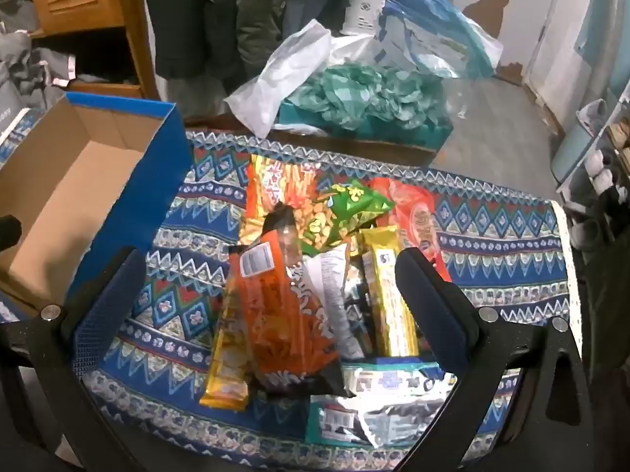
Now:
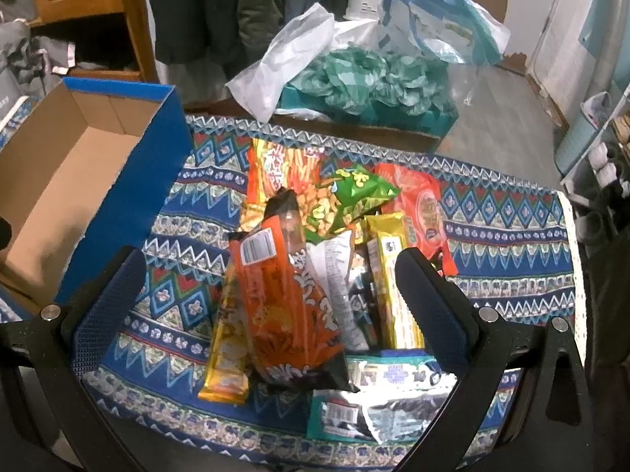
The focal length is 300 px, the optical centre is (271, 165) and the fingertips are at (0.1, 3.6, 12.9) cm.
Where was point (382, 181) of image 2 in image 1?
[377, 195]
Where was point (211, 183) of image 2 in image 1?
[211, 198]
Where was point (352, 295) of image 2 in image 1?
[347, 305]
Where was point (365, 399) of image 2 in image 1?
[361, 404]
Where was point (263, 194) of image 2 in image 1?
[261, 208]
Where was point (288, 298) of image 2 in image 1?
[285, 308]
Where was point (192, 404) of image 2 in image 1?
[194, 410]
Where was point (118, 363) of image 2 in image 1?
[121, 371]
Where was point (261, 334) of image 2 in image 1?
[260, 342]
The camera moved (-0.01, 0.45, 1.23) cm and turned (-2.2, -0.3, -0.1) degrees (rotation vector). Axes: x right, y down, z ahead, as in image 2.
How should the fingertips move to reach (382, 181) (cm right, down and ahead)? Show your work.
Same point in image 1: (377, 195)
Lens distortion: small
With the camera's turn undone = (377, 195) rotated by (2.2, 0.3, 0.1) degrees = (378, 184)
Shift in x = 378 - 382 = -4 px, too small to triangulate
Estimated depth ≈ 32.3 cm
Right of the camera ≈ 12.5 cm
Down from the camera ≈ 1.8 cm
Offset = (right, down, depth) - fingertips = (12.5, 1.8, 32.3) - (0.1, 3.6, 12.9) = (12.4, -1.8, 19.4) cm
Is that point where the fingertips would close? no
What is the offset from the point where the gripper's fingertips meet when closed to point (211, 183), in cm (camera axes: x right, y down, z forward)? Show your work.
Same point in image 1: (211, 198)
Lens distortion: small
With the camera's turn undone = (211, 198) rotated by (2.2, 0.3, 0.1) degrees = (213, 186)
Shift in y = 186 - 183 = 3 px, too small to triangulate
Estimated depth ≈ 36.9 cm
Right of the camera = (x - centre x) × depth / focal length = (211 - 271) × 36.9 / 300 = -7.4 cm
Down from the camera = (y - centre y) × depth / focal length = (183 - 165) × 36.9 / 300 = 2.2 cm
Offset = (right, down, depth) - fingertips = (-7.4, 2.2, 36.9) - (0.1, 3.6, 12.9) = (-7.5, -1.4, 24.0) cm
Is that point where the fingertips would close? no
